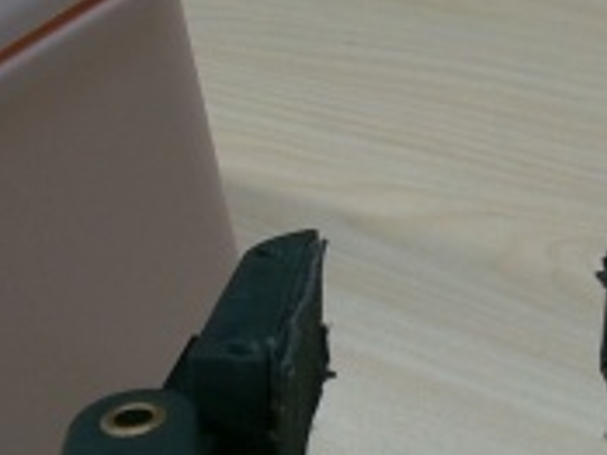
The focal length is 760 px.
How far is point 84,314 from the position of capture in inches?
6.25

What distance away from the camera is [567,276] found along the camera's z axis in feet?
0.811

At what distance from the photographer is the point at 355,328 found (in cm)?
24.3

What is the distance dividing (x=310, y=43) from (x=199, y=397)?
33.3 centimetres

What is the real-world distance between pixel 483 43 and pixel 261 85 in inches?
4.41

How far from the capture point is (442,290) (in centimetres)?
25.0

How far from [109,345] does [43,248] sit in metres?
0.033

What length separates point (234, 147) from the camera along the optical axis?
326mm

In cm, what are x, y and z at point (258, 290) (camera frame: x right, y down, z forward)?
(-0.5, 0.7, 8.7)

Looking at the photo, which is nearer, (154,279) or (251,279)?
(251,279)

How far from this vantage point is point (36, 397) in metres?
0.154

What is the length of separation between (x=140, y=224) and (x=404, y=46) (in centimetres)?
24.3

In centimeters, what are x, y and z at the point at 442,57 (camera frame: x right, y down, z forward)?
(6.8, -8.3, 36.3)

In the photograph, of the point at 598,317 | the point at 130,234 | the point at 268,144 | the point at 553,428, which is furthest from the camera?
the point at 268,144

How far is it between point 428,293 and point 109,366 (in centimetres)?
11.6

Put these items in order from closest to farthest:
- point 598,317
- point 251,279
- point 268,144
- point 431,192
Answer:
point 251,279 < point 598,317 < point 431,192 < point 268,144

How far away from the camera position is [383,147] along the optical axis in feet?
1.029

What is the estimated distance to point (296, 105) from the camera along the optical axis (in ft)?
1.133

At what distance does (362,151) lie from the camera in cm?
31.4

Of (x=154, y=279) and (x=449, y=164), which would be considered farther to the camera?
(x=449, y=164)

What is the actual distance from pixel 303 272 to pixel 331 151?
0.228 meters

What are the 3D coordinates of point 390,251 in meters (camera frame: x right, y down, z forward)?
(0.032, 0.009, 0.267)

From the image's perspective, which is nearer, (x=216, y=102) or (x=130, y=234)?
(x=130, y=234)
